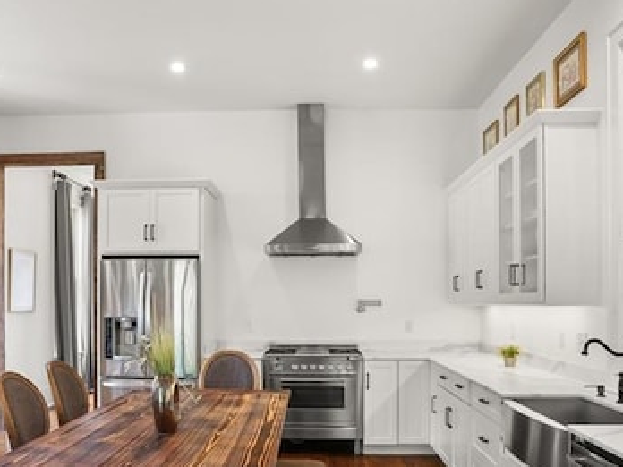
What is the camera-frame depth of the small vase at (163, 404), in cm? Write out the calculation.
Edge pixels: (165, 375), (165, 435)
Physical size parallel to the image plane: about 23.0 cm
Size in the image = 435 - 375 = 60 px
Focal length: about 570 px
Distance from the camera = focal length * physical size / size in the image = 570 * 23.0 / 60 = 218.5 cm
